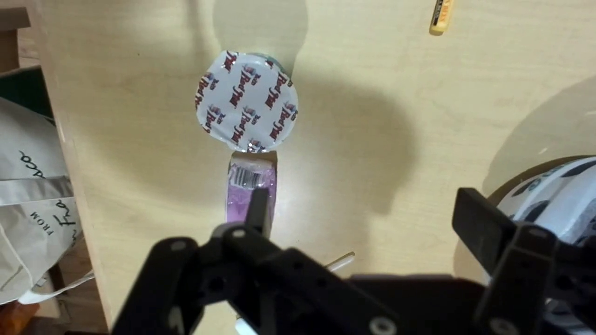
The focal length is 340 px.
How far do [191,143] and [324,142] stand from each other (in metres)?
0.169

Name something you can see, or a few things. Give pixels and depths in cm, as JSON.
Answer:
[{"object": "lidded Red Mill cup", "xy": [246, 102], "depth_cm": 31.9}]

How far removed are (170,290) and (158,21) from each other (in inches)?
13.96

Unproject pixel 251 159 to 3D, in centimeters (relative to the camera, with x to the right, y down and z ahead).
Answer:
(-6.3, -1.2, 43.8)

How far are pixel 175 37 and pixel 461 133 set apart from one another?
35.3 centimetres

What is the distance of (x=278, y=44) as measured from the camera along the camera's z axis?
1.230ft

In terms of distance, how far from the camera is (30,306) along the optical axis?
4.970 feet

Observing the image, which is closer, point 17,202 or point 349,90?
point 349,90

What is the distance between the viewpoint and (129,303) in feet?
0.275

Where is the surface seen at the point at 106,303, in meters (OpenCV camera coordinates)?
(-0.329, 0.230, 0.581)

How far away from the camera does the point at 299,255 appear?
96 mm

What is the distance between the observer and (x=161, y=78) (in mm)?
393

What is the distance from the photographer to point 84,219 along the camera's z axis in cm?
49.3

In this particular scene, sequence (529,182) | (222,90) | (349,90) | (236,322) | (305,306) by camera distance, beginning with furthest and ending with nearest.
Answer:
(236,322) > (529,182) > (349,90) > (222,90) > (305,306)

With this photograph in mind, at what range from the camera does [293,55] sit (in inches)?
14.96

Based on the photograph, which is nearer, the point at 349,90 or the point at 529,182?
the point at 349,90

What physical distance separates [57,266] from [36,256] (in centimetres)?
141.8

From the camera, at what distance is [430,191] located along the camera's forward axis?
0.465 metres
